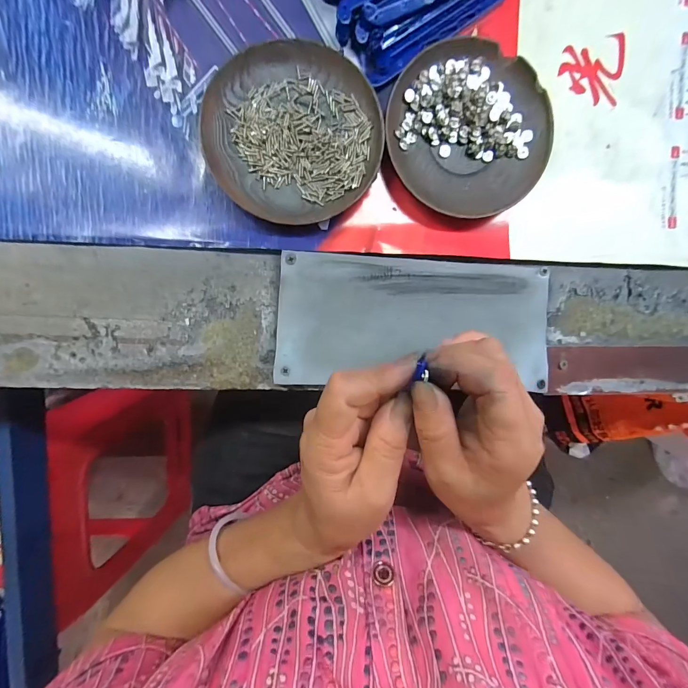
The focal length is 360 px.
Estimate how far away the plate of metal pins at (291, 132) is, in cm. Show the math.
Edge pixels: (294, 39), (294, 226)
True span ≈ 12.7 cm
Span in pixels = 226 − 39 = 187 px
Depth = focal length × true span / span in pixels = 360 × 12.7 / 187 = 24.4 cm
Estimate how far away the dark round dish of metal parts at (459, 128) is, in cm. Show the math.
Edge pixels: (469, 36), (469, 219)
True span ≈ 12.8 cm
Span in pixels = 219 − 36 = 183 px
Depth = focal length × true span / span in pixels = 360 × 12.8 / 183 = 25.2 cm
